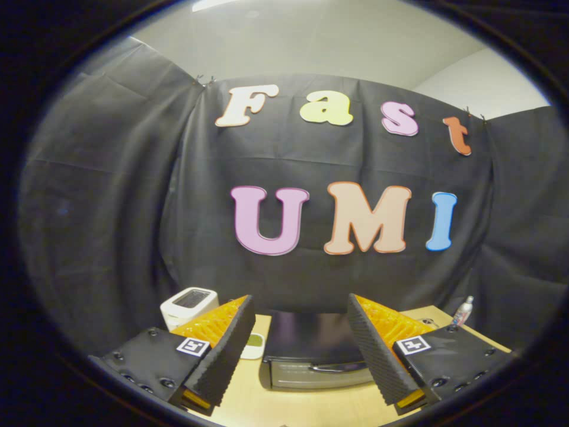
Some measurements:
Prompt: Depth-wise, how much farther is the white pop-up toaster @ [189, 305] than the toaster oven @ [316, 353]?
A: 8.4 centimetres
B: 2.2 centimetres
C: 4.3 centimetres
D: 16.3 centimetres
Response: D: 16.3 centimetres

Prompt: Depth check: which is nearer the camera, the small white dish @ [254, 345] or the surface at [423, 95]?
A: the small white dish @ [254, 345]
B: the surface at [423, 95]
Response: A: the small white dish @ [254, 345]

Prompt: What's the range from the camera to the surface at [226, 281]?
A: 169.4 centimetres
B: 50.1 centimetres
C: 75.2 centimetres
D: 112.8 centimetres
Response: C: 75.2 centimetres

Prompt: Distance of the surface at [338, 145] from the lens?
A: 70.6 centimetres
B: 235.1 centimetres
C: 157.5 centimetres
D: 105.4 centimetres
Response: A: 70.6 centimetres

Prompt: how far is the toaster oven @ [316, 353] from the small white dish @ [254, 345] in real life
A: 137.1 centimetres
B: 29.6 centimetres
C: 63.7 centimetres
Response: B: 29.6 centimetres

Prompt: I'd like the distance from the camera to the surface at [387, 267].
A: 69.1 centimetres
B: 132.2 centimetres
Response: A: 69.1 centimetres

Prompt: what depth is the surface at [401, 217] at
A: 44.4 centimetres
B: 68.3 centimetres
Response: B: 68.3 centimetres

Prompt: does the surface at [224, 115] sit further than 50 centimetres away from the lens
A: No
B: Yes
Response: B: Yes

